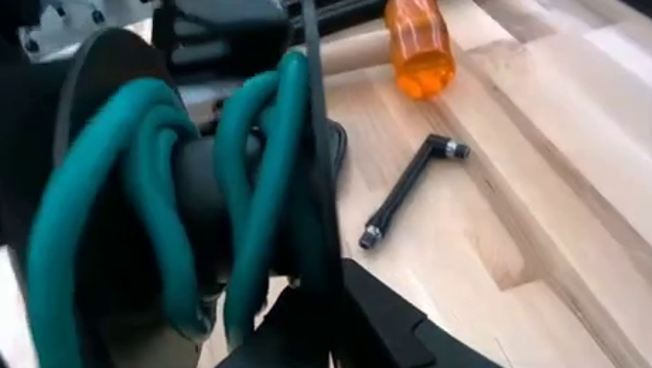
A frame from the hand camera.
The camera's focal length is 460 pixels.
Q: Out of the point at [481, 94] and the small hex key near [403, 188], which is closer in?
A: The nearer one is the small hex key near [403, 188].
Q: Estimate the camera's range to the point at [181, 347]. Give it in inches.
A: It's roughly 4.1 inches from the lens.
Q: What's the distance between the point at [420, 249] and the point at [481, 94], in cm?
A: roughly 15.7 centimeters
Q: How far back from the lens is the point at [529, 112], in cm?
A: Estimated at 35.9 centimeters.
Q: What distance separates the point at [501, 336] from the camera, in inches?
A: The camera is 9.9 inches from the point at [501, 336].
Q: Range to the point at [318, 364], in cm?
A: Maybe 5.9 centimeters.
